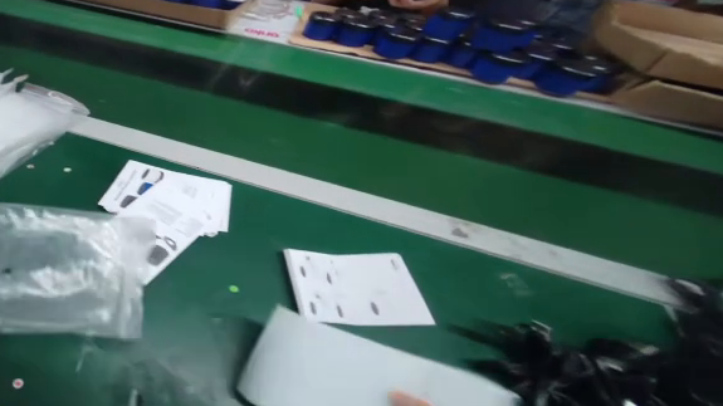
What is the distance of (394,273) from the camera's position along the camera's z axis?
0.408 meters

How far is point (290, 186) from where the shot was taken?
43.5cm

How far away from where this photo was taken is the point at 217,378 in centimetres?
29.3

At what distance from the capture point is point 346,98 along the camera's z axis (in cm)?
116.4

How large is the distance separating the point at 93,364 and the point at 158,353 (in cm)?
4.6

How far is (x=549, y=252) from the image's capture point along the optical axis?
0.520m

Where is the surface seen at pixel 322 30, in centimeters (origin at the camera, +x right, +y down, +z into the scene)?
(-4.9, -41.5, 72.8)

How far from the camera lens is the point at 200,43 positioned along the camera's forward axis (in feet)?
2.086

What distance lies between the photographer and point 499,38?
75.5cm

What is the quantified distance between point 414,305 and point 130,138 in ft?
1.111

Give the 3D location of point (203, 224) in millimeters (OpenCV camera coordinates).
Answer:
(-129, 31, 345)

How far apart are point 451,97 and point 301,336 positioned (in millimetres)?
619

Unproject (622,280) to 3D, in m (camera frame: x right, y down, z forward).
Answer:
(0.209, 0.084, 0.528)

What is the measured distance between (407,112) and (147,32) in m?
0.858

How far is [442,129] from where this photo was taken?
55.13 inches

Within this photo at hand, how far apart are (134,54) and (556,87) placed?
0.815 metres

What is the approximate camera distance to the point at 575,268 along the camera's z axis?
20.28 inches

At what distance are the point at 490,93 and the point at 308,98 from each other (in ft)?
1.468
